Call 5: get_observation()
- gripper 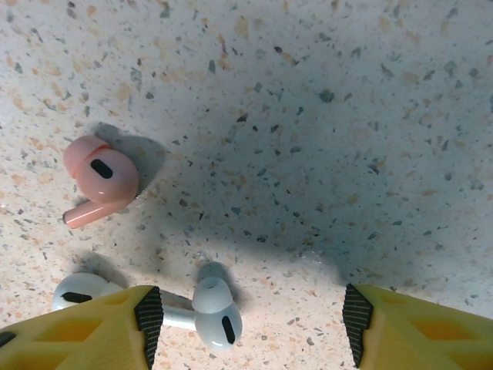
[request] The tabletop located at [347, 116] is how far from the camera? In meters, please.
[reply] Approximately 0.080 meters
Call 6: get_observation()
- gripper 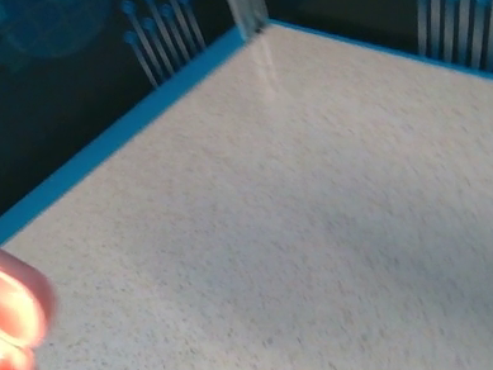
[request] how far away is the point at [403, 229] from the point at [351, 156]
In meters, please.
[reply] Approximately 0.123 meters
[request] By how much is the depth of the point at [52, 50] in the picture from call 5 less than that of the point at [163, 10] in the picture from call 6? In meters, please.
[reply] 0.713 meters
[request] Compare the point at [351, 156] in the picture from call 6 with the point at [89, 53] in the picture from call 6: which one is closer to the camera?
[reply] The point at [351, 156] in the picture from call 6
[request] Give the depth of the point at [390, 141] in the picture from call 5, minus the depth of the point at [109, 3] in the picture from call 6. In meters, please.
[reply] -0.649 meters
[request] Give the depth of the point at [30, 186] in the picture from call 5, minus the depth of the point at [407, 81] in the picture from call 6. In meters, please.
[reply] -0.555 meters
